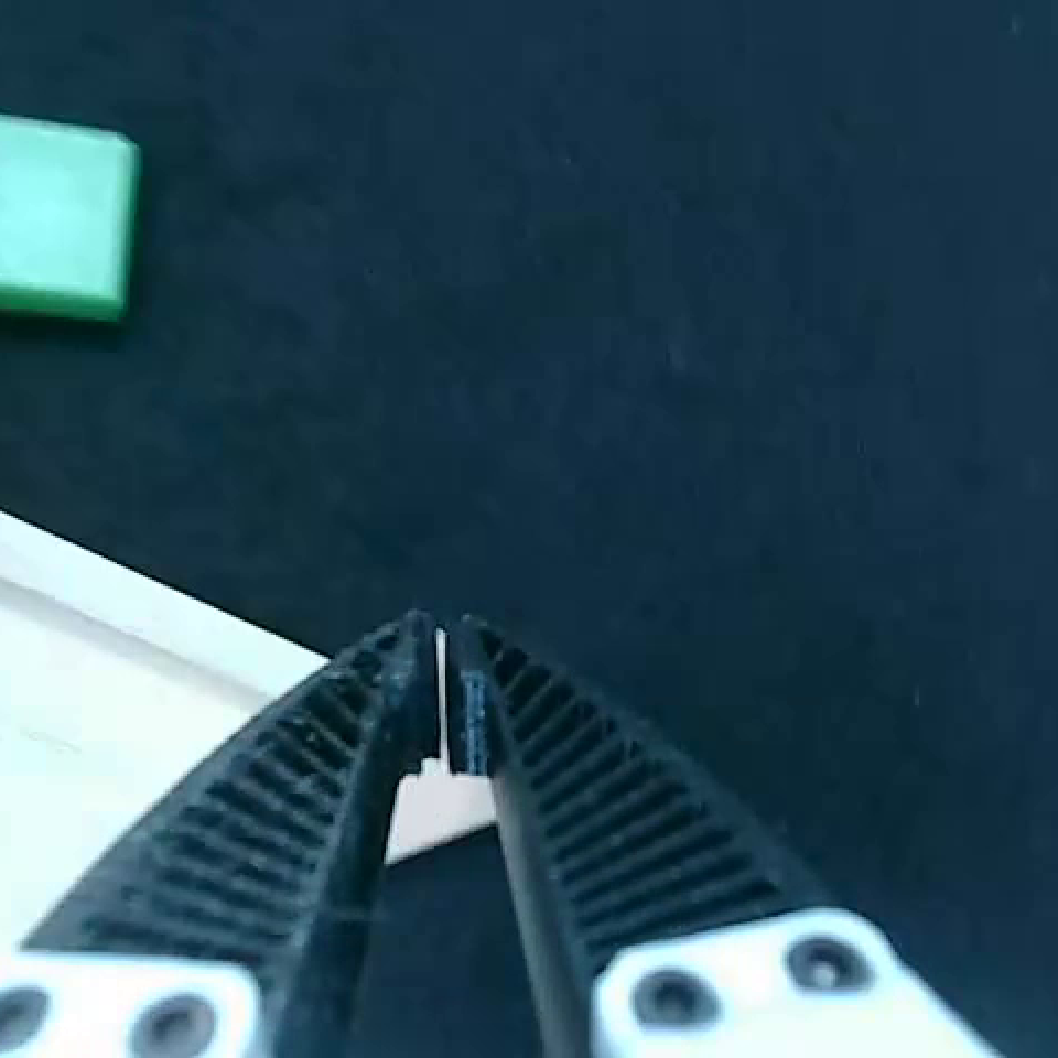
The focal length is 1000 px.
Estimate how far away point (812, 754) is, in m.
0.209
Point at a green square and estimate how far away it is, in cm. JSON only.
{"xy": [14, 210], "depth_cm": 18.0}
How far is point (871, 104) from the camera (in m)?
0.269
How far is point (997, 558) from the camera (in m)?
0.239
